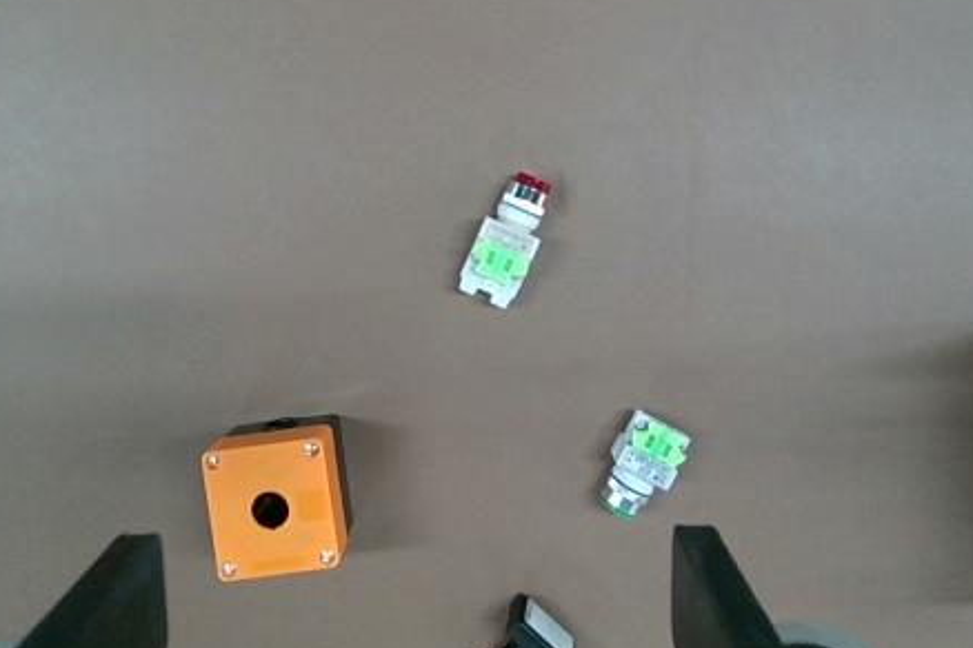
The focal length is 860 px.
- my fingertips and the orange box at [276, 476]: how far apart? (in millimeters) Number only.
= 358
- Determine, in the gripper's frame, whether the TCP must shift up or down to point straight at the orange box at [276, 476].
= down
